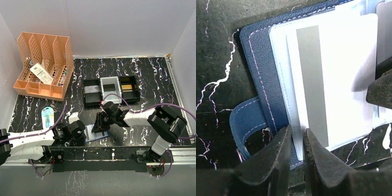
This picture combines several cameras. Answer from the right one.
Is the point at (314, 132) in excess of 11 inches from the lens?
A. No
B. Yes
A
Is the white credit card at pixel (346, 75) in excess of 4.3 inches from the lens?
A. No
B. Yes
B
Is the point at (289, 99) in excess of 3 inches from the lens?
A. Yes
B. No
A
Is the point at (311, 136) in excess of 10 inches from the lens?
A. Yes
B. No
B
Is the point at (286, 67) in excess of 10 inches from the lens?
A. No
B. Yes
A
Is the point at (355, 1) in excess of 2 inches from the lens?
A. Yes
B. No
A
